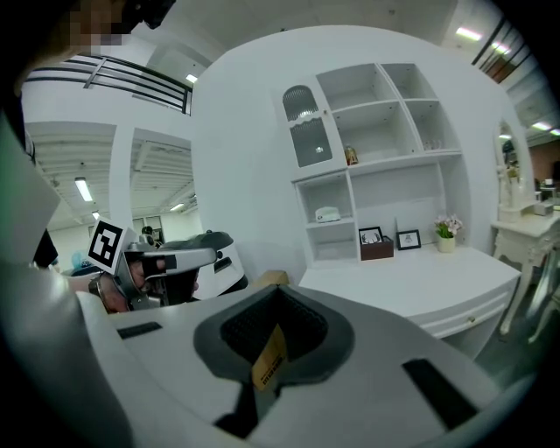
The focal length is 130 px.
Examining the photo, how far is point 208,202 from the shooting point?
1.393 meters

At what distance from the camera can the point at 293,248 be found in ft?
3.303

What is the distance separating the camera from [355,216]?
1.944ft

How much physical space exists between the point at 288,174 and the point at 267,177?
180mm

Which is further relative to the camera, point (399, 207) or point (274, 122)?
point (274, 122)

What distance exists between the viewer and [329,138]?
572 mm

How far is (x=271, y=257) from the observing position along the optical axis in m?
1.106

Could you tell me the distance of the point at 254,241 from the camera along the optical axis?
116.6cm

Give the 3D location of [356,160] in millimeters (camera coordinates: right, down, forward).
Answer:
(455, -367, 684)

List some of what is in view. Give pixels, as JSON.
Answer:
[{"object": "small yellow label", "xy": [269, 357]}]

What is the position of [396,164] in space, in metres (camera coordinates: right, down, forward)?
(0.640, -0.314, 0.552)

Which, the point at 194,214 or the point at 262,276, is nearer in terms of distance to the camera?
the point at 262,276

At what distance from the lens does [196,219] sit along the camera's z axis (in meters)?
4.317

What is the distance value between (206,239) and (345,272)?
84.6 cm

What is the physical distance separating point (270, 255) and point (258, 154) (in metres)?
0.866

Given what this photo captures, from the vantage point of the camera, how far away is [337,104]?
71.2 centimetres

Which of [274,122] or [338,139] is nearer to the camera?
[338,139]

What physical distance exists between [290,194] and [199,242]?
70.1cm
